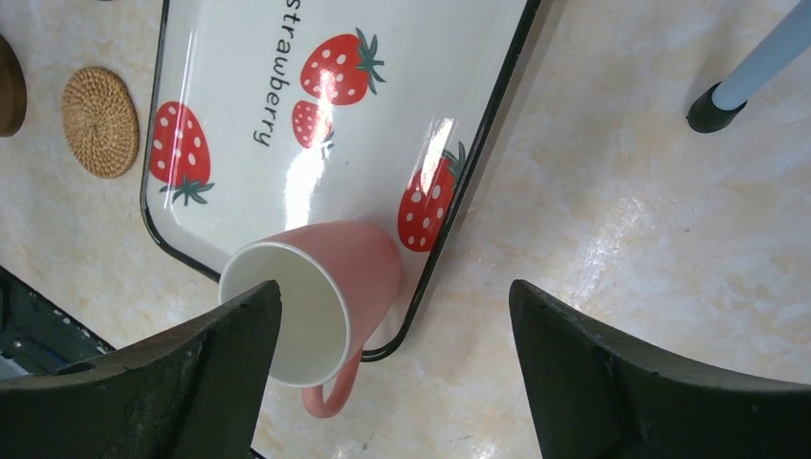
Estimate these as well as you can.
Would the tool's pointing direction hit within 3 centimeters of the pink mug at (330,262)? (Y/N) N
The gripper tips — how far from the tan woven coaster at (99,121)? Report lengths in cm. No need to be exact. 38 centimeters
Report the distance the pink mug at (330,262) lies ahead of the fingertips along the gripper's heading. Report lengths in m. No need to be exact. 0.04 meters
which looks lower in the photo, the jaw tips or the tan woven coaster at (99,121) the jaw tips
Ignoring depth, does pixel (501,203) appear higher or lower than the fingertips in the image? higher
